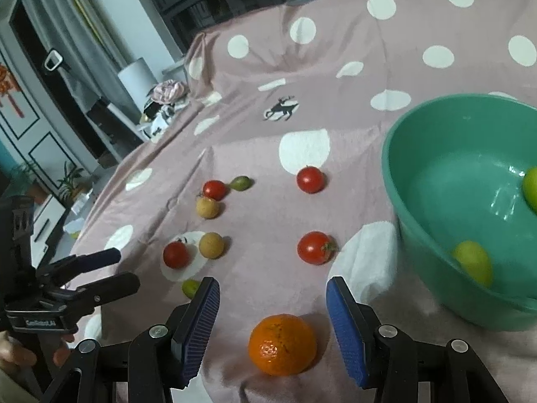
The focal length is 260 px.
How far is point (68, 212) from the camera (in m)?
1.671
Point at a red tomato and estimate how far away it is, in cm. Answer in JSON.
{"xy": [316, 248], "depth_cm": 19.8}
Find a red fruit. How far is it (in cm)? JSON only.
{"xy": [176, 255], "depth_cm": 26.1}
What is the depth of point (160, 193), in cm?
41.2
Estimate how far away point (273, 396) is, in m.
0.121
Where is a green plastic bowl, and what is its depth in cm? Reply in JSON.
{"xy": [456, 158], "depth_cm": 20.0}
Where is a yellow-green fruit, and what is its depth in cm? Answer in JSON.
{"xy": [472, 257], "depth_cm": 12.5}
